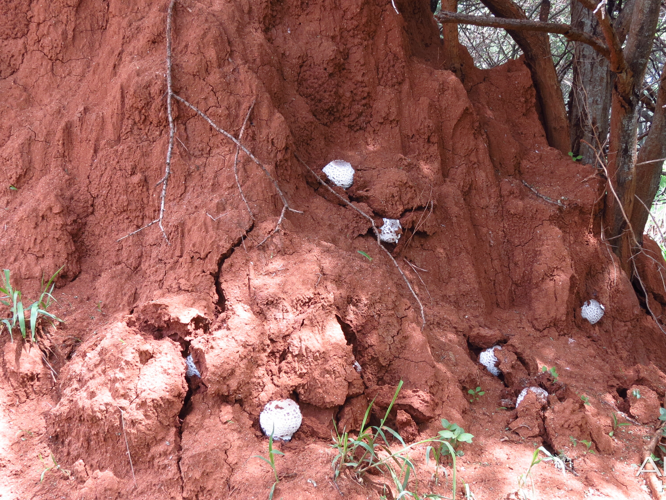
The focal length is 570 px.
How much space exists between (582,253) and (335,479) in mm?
2327

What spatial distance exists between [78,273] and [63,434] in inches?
34.2

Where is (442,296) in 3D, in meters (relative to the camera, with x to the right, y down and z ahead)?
(0.64, 0.27, 3.31)

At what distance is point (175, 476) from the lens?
7.51 feet

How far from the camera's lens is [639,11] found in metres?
3.32

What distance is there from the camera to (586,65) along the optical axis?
4.27 metres

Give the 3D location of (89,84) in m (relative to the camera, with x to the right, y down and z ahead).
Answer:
(-1.37, -0.93, 3.33)

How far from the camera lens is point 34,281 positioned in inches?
114

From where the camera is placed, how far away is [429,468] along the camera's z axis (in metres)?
2.43

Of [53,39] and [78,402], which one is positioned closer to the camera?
[78,402]

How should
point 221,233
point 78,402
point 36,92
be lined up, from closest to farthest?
point 78,402, point 221,233, point 36,92

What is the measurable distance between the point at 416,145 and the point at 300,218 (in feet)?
3.42

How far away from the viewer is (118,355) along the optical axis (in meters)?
2.44

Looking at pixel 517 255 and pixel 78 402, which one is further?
pixel 517 255

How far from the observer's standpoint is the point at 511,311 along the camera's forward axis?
352 cm

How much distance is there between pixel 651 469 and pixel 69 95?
3.57 meters

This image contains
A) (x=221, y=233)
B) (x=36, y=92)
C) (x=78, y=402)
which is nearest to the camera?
(x=78, y=402)

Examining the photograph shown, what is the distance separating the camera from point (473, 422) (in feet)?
9.08

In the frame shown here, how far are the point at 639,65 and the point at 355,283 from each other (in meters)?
2.28

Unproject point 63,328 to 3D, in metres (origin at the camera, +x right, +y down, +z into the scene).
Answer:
(-1.24, 0.36, 2.74)

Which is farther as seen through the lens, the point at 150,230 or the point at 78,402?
the point at 150,230

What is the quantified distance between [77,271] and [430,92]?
236 centimetres

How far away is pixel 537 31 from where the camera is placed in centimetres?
314
